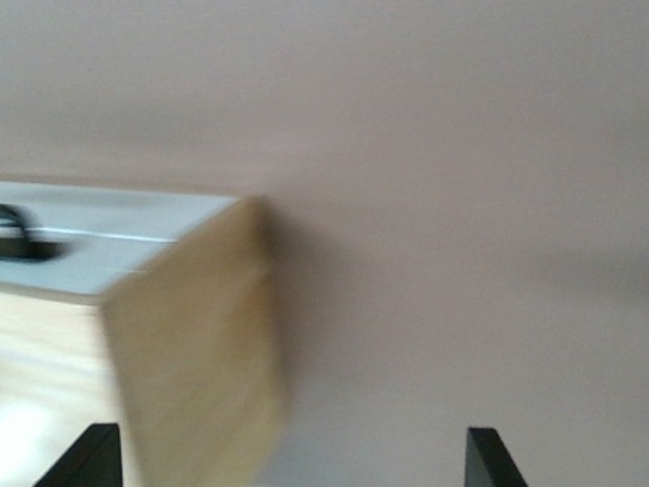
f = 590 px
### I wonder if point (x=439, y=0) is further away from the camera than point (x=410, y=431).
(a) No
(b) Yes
a

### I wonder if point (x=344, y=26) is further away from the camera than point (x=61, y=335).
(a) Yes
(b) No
a

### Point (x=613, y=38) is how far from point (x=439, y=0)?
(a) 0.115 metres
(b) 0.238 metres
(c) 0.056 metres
a

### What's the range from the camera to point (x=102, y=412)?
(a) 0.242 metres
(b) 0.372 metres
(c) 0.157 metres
b

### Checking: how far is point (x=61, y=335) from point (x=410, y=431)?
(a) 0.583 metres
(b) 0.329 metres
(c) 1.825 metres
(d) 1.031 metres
b

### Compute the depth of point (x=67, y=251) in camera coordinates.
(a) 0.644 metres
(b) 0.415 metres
b

